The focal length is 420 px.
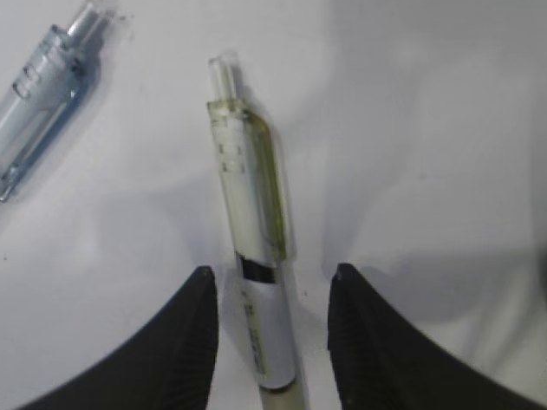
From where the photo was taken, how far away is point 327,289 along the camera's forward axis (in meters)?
0.132

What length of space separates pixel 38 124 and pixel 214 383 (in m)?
0.091

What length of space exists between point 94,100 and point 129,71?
0.013 m

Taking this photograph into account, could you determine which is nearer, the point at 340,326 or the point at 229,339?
the point at 340,326

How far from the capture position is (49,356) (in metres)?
0.131

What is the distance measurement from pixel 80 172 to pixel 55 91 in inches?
0.91

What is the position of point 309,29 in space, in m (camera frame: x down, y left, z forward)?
(-0.049, -0.010, 0.118)

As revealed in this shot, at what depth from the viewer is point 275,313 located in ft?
0.408

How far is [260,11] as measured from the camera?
0.381 feet

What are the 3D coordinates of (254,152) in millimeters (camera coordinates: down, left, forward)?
(-15, 5, 116)

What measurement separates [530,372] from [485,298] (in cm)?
3.1

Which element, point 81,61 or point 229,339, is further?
point 229,339

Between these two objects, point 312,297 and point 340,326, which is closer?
point 340,326

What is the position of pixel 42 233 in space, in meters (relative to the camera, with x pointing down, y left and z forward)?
(0.008, 0.066, 0.124)

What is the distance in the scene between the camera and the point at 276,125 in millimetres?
122

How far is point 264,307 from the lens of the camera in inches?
4.84

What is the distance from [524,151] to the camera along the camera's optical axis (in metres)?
0.128

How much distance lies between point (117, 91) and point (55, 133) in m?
0.020

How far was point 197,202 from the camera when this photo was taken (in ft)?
0.408

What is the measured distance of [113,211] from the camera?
124mm

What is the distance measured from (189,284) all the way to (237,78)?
0.058 meters
